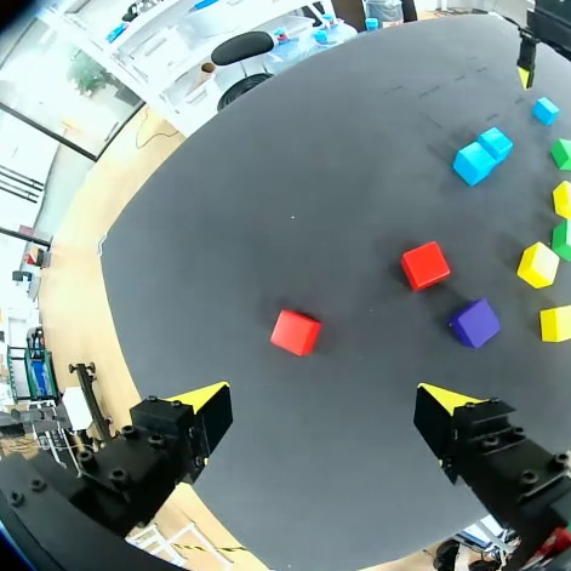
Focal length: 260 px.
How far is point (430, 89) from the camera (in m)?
0.24
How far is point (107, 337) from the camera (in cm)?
137.2
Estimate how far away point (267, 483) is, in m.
0.23
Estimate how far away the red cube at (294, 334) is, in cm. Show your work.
Actual size ≈ 3.3 cm
Endpoints: (288, 352), (302, 316)
Size in the image = √((302 - 288)² + (352 - 316)²) = 39 px
Depth = focal length × actual size / size in the image = 260 × 3.3 / 39 = 22.0 cm
